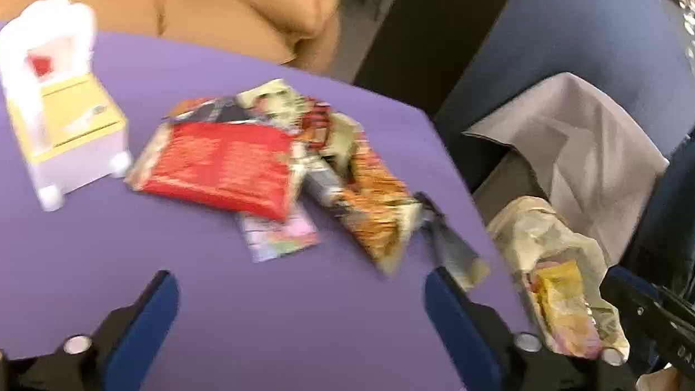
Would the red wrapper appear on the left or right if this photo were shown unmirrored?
Left.
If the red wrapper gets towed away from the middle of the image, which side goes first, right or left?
Left.
